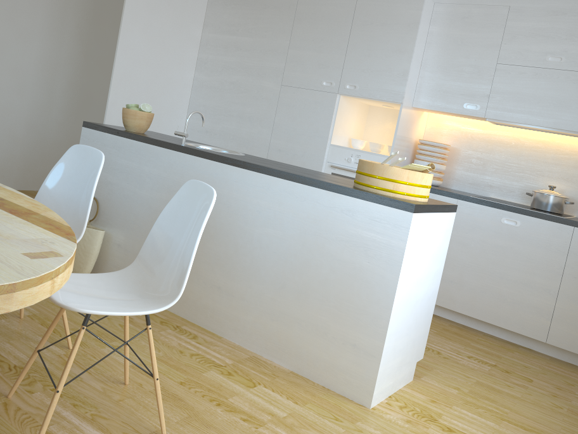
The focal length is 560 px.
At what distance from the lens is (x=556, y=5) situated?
3.92 metres

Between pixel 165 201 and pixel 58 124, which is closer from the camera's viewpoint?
pixel 165 201

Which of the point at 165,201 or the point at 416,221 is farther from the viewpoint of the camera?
the point at 165,201

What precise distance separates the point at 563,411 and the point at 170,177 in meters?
2.50

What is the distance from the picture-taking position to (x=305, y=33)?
4.87m

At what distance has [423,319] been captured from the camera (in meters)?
2.91

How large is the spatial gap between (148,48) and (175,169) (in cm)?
231

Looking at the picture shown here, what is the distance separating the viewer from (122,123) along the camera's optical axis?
199 inches

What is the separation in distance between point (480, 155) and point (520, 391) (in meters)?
2.11

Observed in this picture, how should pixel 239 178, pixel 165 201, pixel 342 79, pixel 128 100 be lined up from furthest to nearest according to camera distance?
pixel 128 100 → pixel 342 79 → pixel 165 201 → pixel 239 178

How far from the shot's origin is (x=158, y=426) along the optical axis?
6.96ft

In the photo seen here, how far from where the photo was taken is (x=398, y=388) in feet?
9.36

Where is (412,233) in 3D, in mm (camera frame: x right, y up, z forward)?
(549, -71, 2498)

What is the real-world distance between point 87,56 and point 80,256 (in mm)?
3393

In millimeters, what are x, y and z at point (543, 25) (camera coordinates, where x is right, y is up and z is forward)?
(1848, 1390, 3965)

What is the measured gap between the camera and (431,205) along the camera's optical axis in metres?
2.62

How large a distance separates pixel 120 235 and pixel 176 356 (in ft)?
3.63

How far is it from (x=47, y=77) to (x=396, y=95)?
3687 millimetres

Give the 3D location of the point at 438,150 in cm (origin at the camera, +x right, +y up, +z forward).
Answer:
(123, 54, 456)

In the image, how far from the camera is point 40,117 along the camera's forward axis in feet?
19.3

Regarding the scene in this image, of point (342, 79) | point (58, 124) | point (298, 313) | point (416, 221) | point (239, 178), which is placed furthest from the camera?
point (58, 124)

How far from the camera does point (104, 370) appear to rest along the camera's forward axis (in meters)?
2.46

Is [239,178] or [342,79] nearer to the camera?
[239,178]
